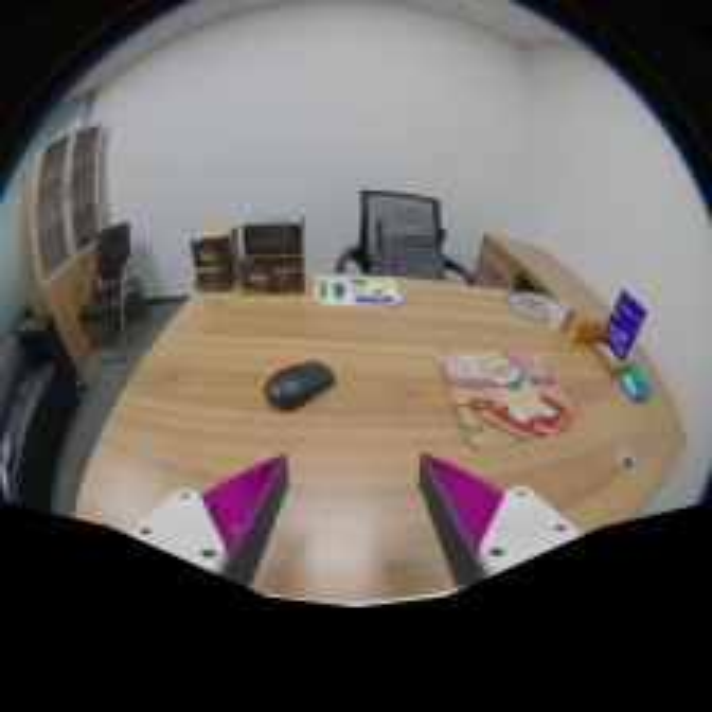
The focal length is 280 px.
[INFO] the surface at [576, 392] depth estimate (mm): 441
[INFO] the surface at [433, 446] depth estimate (mm): 349
[INFO] the surface at [341, 535] depth estimate (mm): 252
[INFO] the surface at [230, 328] depth estimate (mm): 508
[INFO] the surface at [322, 220] depth estimate (mm): 1628
